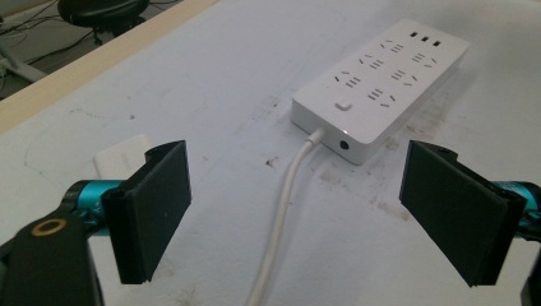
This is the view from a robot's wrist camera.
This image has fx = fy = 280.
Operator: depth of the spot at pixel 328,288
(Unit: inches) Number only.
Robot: 7.0
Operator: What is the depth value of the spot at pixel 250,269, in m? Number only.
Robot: 0.185
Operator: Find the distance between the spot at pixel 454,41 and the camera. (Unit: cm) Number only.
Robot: 31.4
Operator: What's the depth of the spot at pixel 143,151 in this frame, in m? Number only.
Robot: 0.253
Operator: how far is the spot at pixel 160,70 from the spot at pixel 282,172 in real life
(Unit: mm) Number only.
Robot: 213
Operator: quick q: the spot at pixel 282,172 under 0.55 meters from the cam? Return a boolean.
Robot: True
